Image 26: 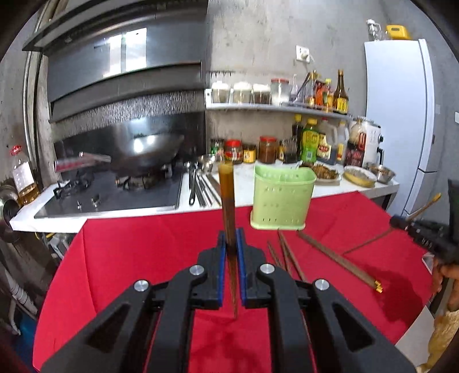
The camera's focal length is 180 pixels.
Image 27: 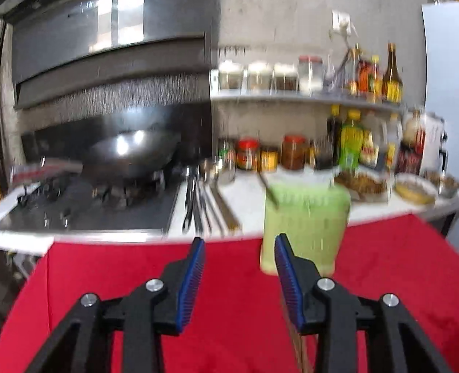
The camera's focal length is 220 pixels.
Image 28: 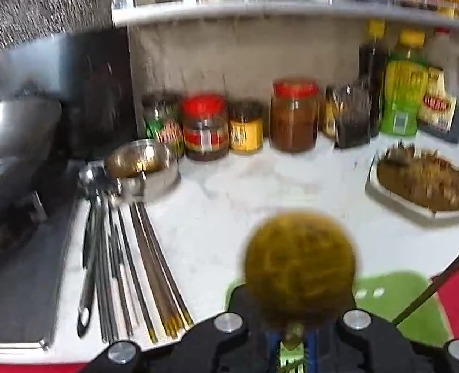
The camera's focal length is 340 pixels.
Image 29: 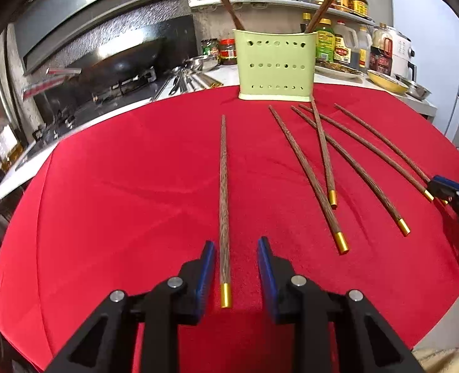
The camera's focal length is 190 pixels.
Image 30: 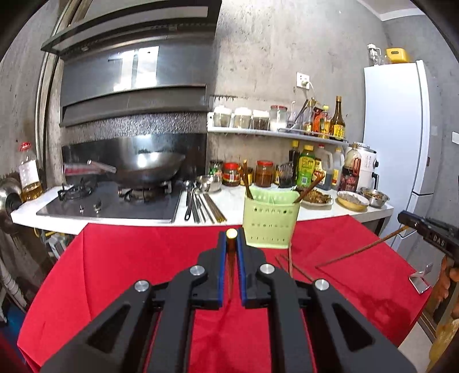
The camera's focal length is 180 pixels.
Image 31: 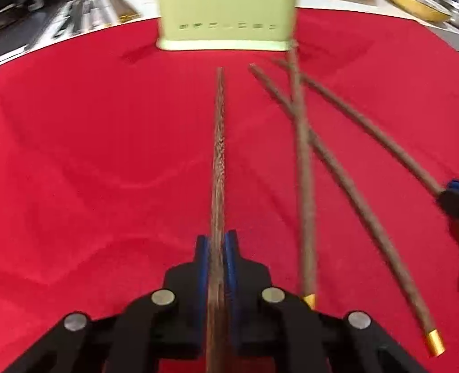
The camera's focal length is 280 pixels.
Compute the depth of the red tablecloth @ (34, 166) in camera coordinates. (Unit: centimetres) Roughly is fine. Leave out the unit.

16

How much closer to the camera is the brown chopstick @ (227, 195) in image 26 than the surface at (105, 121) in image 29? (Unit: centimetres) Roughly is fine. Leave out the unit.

29

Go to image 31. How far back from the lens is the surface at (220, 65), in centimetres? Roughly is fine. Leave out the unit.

23

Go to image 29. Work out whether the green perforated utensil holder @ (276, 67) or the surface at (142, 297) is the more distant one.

green perforated utensil holder @ (276, 67)

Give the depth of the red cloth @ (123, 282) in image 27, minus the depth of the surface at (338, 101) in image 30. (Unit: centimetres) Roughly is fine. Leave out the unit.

-42

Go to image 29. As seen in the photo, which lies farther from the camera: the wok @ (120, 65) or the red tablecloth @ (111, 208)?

wok

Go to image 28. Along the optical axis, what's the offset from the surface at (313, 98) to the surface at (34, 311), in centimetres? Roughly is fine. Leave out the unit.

-25

